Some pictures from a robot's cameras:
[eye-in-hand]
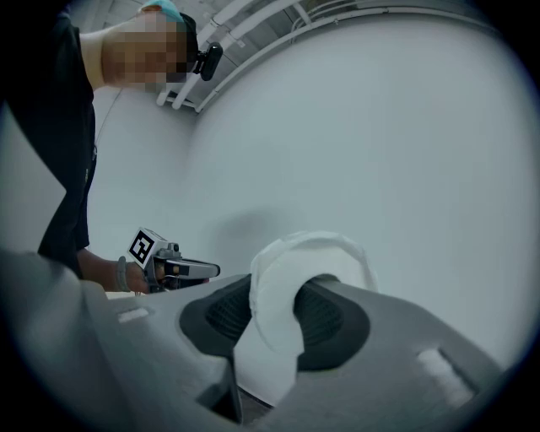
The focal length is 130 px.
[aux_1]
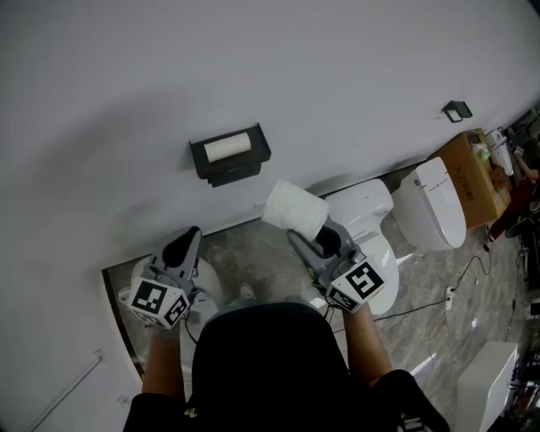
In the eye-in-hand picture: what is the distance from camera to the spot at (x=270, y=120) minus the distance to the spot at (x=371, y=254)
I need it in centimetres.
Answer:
~26.1cm
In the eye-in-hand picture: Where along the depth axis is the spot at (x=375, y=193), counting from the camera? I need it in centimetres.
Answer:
~29.0cm
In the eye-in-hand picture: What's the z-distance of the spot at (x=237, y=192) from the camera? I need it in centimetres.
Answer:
~58.6cm
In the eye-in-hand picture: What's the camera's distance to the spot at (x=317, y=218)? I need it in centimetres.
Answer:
~37.2cm
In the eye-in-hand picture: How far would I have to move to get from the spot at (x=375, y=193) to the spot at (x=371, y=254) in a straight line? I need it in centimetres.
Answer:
~16.5cm
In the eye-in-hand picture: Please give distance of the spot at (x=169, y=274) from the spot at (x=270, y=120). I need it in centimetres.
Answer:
~69.7cm
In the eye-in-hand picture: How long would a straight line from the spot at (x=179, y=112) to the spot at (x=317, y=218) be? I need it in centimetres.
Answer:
~201.1cm
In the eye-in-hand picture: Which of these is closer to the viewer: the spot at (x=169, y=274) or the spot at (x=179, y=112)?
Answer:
the spot at (x=169, y=274)
